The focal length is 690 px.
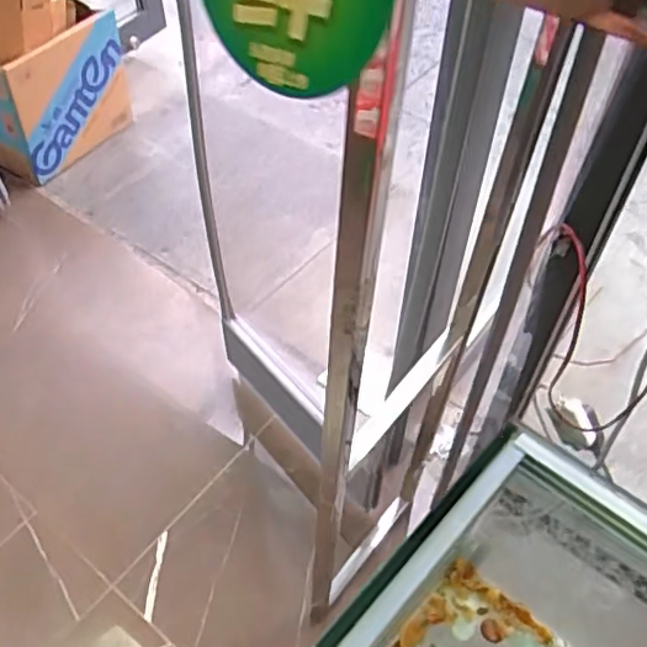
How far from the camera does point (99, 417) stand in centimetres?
155.6

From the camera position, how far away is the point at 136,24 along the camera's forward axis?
2.08 meters

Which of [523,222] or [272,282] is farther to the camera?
[272,282]

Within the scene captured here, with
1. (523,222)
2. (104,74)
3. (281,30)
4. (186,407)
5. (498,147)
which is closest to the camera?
(281,30)

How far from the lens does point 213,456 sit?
1505 millimetres

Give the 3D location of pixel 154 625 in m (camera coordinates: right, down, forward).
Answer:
(-0.297, 0.528, 1.184)

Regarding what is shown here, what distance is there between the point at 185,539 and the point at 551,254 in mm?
824

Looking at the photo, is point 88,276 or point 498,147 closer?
point 498,147

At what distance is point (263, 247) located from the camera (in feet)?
5.66

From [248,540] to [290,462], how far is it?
0.19m

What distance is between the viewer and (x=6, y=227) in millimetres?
1712

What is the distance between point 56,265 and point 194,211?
36.3 cm

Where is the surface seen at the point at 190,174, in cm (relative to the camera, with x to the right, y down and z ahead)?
(-34.3, -37.9, 175.8)

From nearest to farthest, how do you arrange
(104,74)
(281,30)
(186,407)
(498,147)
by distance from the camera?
(281,30), (498,147), (186,407), (104,74)

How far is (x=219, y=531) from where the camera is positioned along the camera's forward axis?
1.27 m

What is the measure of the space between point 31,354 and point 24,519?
1.509 feet

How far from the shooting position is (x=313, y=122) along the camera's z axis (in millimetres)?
1919

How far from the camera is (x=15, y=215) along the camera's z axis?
5.596ft

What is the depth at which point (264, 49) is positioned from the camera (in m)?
0.29

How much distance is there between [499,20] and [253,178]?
1.30m

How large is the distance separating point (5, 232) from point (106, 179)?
31.1cm

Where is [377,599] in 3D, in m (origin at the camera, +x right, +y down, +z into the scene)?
(0.029, 0.152, 0.382)

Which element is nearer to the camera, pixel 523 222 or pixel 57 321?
pixel 523 222
